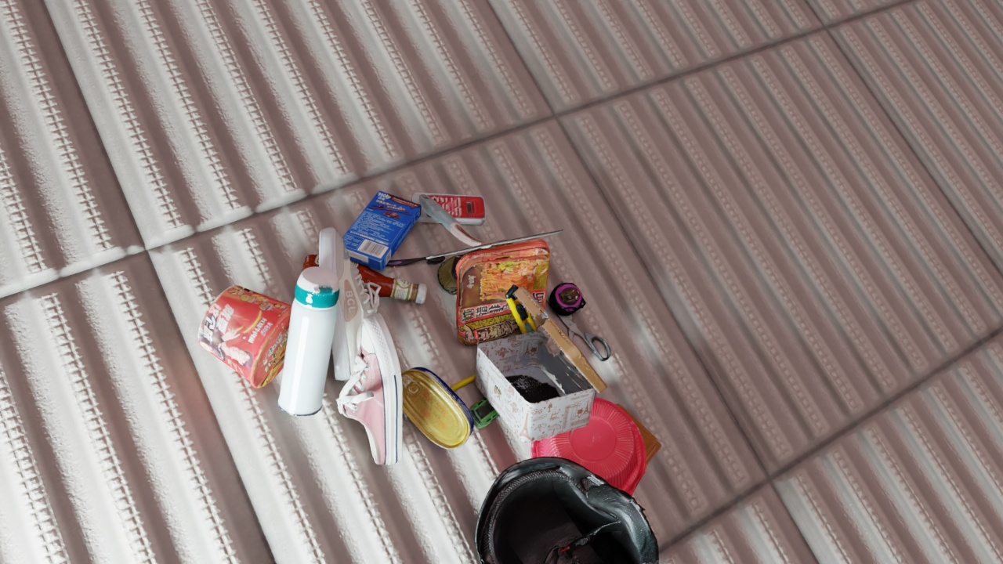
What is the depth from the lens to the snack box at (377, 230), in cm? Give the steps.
Edges: (401, 198), (356, 262)
Physical size parallel to the image plane: about 13.4 cm
Apparent size = sqrt((401 - 356)^2 + (262 - 198)^2) = 78 px
Focal length: about 720 px
Distance from the camera = focal length * physical size / apparent size = 720 * 13.4 / 78 = 123.7 cm
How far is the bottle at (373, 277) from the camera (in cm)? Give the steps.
Edges: (304, 259), (426, 298)
Physical size parallel to the image plane: about 21.2 cm
Apparent size = sqrt((426 - 304)^2 + (298 - 259)^2) = 128 px
Distance from the camera = focal length * physical size / apparent size = 720 * 21.2 / 128 = 119.2 cm
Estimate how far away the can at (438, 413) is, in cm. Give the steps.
Edges: (402, 373), (467, 440)
Physical size parallel to the image plane: about 14.8 cm
Apparent size = sqrt((467 - 402)^2 + (440 - 373)^2) = 93 px
Distance from the camera = focal length * physical size / apparent size = 720 * 14.8 / 93 = 114.6 cm
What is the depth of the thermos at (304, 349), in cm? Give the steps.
Edges: (319, 266), (297, 415)
Physical size parallel to the image plane: about 22.5 cm
Apparent size = sqrt((319 - 297)^2 + (415 - 266)^2) = 151 px
Distance from the camera = focal length * physical size / apparent size = 720 * 22.5 / 151 = 107.3 cm
